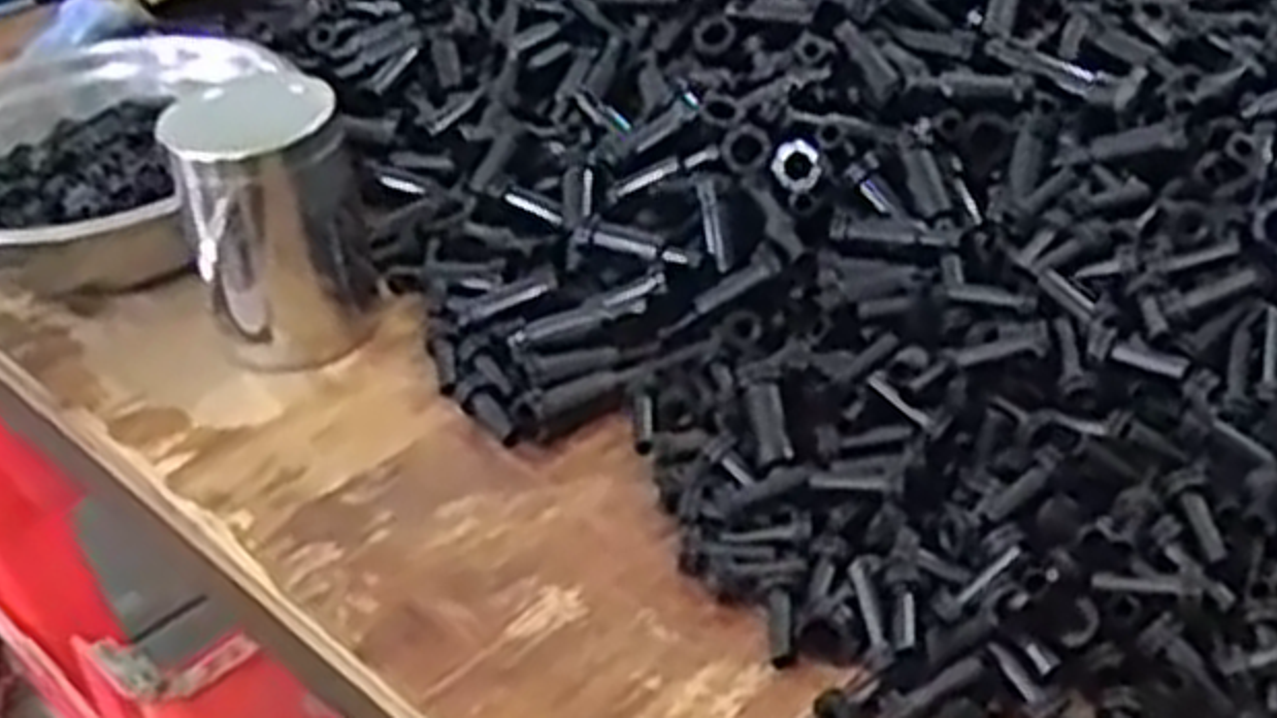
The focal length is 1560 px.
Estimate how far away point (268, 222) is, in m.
0.68
